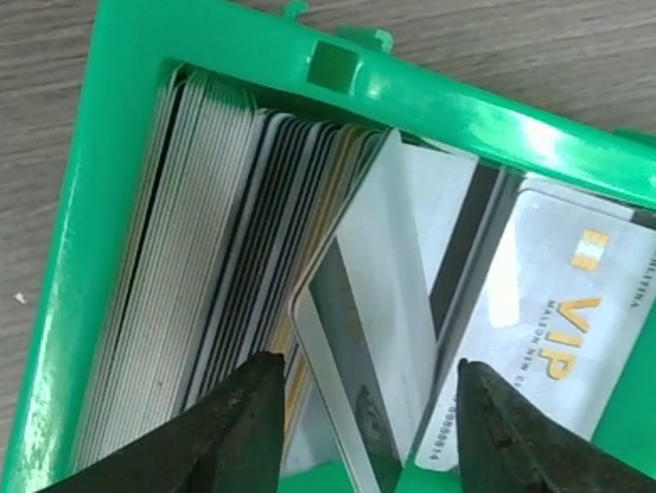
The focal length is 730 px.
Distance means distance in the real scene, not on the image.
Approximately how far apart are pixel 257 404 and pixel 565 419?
0.132 metres

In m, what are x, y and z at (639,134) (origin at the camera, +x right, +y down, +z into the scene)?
(0.087, -0.031, 0.198)

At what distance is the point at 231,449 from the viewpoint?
9.5cm

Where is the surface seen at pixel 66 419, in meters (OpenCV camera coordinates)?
(-0.045, 0.030, 0.129)

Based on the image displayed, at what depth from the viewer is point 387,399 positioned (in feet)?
0.592

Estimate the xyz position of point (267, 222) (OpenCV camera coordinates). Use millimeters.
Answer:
(-12, -5, 150)

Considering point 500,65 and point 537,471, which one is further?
point 500,65

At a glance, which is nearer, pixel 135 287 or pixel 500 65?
pixel 135 287

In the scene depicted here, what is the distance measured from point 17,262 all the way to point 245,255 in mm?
78

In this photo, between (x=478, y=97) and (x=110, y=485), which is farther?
(x=478, y=97)

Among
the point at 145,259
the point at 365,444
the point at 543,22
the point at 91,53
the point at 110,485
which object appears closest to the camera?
the point at 110,485

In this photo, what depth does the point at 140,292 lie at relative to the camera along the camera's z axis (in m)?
0.138

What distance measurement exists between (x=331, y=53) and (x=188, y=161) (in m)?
0.033

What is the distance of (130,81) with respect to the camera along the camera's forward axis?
0.113 meters

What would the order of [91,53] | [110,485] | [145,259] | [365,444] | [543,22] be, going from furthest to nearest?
[543,22], [365,444], [145,259], [91,53], [110,485]

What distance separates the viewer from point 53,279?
0.121m

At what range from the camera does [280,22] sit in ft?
0.389

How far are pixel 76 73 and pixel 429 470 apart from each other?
144 mm

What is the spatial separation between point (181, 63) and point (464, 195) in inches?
3.60

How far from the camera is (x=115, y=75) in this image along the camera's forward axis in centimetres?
11.2

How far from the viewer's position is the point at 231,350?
15.7 centimetres

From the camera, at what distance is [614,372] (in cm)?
20.9

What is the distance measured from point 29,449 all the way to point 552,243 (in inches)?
5.34
